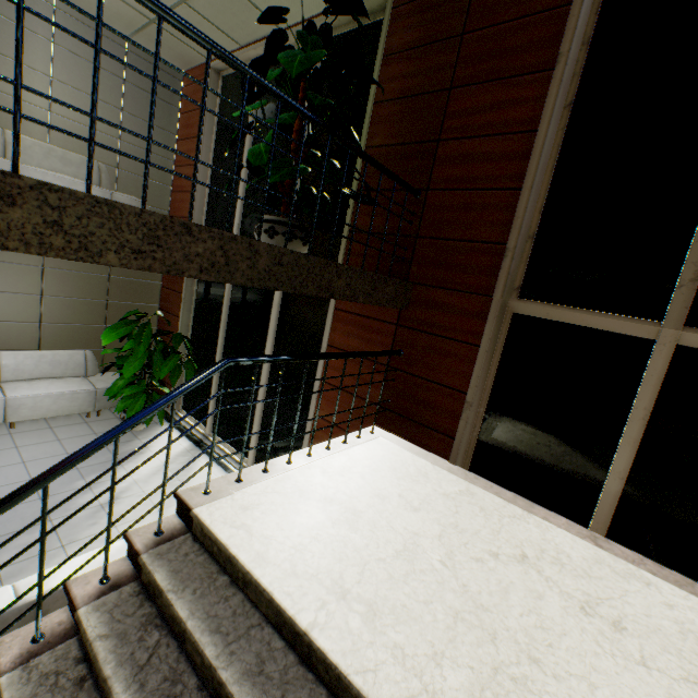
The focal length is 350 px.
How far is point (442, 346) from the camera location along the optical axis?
12.2 ft

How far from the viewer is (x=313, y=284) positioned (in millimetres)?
2721

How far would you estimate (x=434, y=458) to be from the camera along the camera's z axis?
3.70 m

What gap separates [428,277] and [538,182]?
130 cm

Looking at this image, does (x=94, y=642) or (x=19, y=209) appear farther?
(x=94, y=642)

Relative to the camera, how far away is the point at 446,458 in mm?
3707

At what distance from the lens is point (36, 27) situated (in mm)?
5316

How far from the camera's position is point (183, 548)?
7.06 feet

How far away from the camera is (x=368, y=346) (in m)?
4.31

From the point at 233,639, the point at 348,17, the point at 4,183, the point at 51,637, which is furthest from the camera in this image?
the point at 348,17

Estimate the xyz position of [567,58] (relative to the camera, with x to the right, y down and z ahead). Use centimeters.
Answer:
(186, -247, 297)

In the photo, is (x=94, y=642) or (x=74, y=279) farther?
(x=74, y=279)

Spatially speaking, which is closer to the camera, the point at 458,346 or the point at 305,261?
the point at 305,261

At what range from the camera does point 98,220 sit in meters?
1.58

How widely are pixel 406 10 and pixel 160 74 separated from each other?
5.25 metres

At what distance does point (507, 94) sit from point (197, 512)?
4351 millimetres

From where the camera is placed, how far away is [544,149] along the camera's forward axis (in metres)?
3.12

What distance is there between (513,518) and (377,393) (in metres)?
1.89

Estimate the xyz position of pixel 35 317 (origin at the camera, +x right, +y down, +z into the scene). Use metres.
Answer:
(-5.57, -0.55, 6.20)

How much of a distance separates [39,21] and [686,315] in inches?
359

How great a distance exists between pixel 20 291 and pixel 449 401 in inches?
284

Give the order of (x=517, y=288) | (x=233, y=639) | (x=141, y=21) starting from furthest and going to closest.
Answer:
(x=141, y=21) > (x=517, y=288) > (x=233, y=639)

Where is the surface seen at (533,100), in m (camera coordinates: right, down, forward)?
(1.67, -2.24, 3.15)
